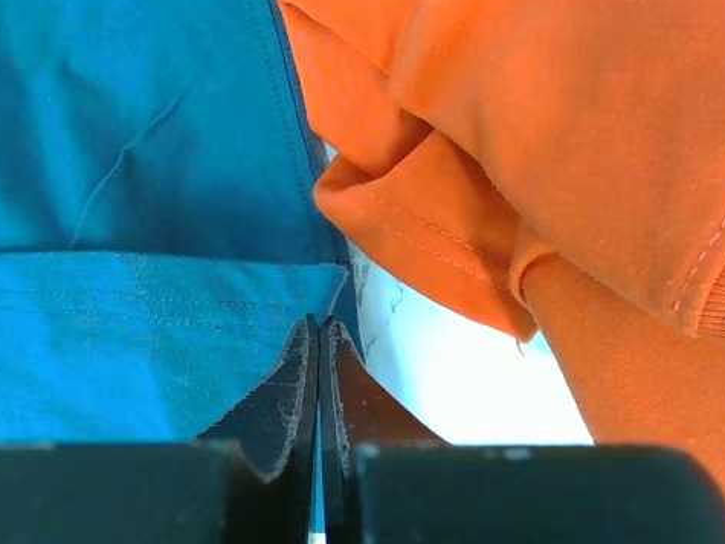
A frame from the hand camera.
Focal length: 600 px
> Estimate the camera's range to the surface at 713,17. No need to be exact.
Looks like 10 centimeters.
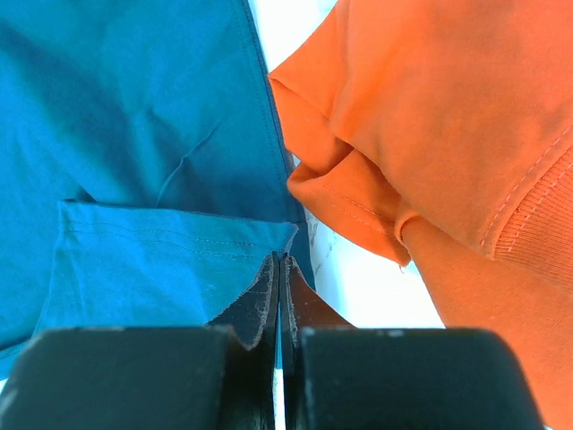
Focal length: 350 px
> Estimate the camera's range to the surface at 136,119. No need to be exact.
Looks like 21 centimeters.
